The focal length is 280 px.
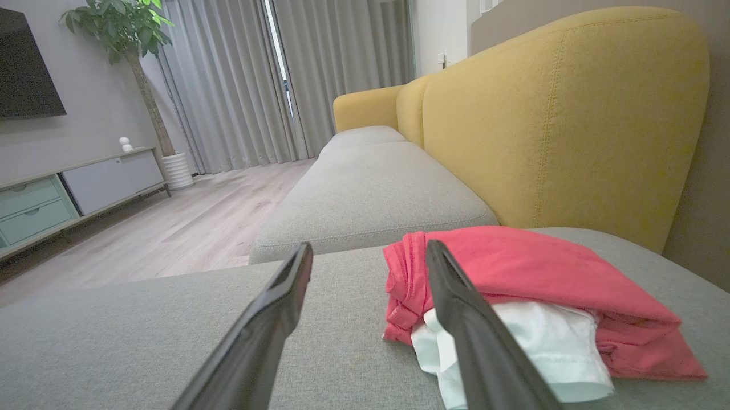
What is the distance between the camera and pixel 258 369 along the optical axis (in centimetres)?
6.4

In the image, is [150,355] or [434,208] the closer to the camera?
[150,355]

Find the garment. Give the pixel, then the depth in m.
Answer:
(542, 296), 0.197 m

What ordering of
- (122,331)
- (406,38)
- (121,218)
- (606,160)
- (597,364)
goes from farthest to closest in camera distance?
(406,38) > (121,218) > (606,160) > (122,331) > (597,364)

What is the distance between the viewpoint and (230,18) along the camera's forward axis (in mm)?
3053

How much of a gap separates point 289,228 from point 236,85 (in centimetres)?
344.1

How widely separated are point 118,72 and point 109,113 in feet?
1.595

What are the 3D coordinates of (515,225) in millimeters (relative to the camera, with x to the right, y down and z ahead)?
(315, -5, 588)

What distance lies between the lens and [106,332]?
318 millimetres

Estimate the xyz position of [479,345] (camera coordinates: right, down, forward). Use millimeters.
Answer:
(28, 29, 69)

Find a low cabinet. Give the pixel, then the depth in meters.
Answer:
(80, 188), 1.868 meters

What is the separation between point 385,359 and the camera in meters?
0.230

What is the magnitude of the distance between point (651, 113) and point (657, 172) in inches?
4.36

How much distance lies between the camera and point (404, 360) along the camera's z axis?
227 mm

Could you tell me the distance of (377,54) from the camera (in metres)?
3.182

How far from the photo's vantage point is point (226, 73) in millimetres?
3264

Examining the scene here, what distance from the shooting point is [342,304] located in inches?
11.83

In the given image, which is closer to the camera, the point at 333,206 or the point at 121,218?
the point at 333,206

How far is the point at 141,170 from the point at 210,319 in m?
2.830
